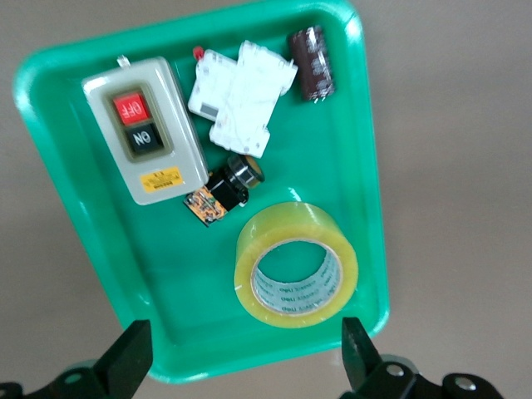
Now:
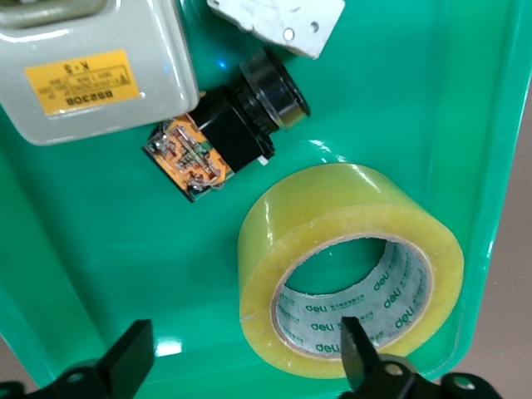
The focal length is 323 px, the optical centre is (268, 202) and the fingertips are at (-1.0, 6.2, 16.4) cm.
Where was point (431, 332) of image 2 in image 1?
[348, 296]
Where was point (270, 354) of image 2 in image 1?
[254, 310]
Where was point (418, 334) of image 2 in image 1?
[340, 298]
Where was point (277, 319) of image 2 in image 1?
[256, 290]
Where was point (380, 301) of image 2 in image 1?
[322, 282]
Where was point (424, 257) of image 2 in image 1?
[331, 250]
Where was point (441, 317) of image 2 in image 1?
[351, 287]
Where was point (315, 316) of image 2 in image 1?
[284, 293]
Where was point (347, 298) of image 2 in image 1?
[306, 283]
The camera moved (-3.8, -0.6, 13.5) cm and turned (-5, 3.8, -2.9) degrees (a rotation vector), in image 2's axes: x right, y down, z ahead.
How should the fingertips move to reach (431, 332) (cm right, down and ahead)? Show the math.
Same point in image 1: (348, 296)
Lens distortion: small
Without the rotation = (348, 296) rotated by (5, -3.8, 2.9) degrees = (320, 268)
Shift in x = 320 - 431 = -111 px
Pixels from centre = 320 - 268 = 52 px
Depth = (focal length × move right - pixels from centre × move ahead) / shift = (323 × (-3.8) - 52 × 13.5) / (-111) = (-1227.4 - 702) / (-111) = -1929.4 / (-111) = 17.4 cm
Right of the camera = (x - centre x) × depth / focal length = (431 - 268) × 17.4 / 323 = 8.8 cm
Down from the camera = (y - centre y) × depth / focal length = (332 - 202) × 17.4 / 323 = 7.0 cm
Offset = (right, down, depth) - fingertips = (8.8, 7.0, 17.4) - (-1.0, 6.2, 16.4) = (9.8, 0.8, 1.0) cm
If I closed now, would that point be between the fingertips? no
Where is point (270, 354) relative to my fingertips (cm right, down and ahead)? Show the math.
Same point in image 1: (254, 310)
Lens distortion: small
Without the rotation = (254, 310) rotated by (5, -3.8, 2.9) degrees = (228, 279)
Shift in y = 279 - 354 = -75 px
Pixels from centre = 279 - 202 = 77 px
Depth = (focal length × move down - pixels from centre × move ahead) / shift = (323 × (-0.6) - 77 × 13.5) / (-75) = (-193.8 - 1039.5) / (-75) = -1233.3 / (-75) = 16.4 cm
Right of the camera = (x - centre x) × depth / focal length = (270 - 268) × 16.4 / 323 = 0.1 cm
Down from the camera = (y - centre y) × depth / focal length = (354 - 202) × 16.4 / 323 = 7.7 cm
Offset = (right, down, depth) - fingertips = (0.1, 7.7, 16.4) - (-1.0, 6.2, 16.4) = (1.1, 1.5, 0.0) cm
If I closed now, would that point be between the fingertips? maybe
